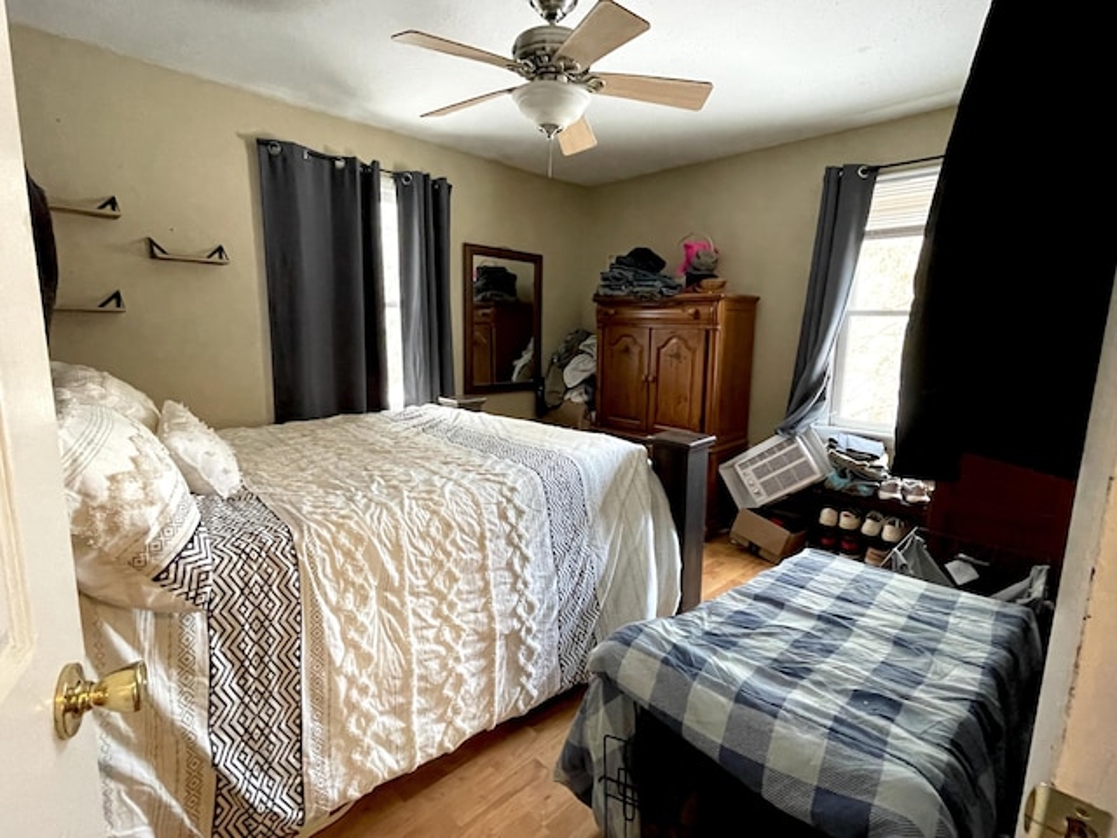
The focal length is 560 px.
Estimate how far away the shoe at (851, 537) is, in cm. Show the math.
Opposite edges: (850, 510), (850, 557)
True span parallel to the image plane: about 25.7 cm
Apparent span = 557 - 510 = 47 px
Distance from the camera = focal length * true span / apparent span = 560 * 25.7 / 47 = 306.2 cm
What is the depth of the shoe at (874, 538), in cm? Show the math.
Opposite edges: (872, 511), (875, 566)
True span parallel to the image plane: about 29.1 cm
Apparent span = sqrt((875 - 872)^2 + (566 - 511)^2) = 55 px
Distance from the camera = focal length * true span / apparent span = 560 * 29.1 / 55 = 296.3 cm
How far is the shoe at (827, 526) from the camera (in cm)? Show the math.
Opposite edges: (829, 506), (826, 550)
True span parallel to the image plane: about 24.6 cm
Apparent span = sqrt((829 - 826)^2 + (550 - 506)^2) = 44 px
Distance from the camera = focal length * true span / apparent span = 560 * 24.6 / 44 = 313.1 cm
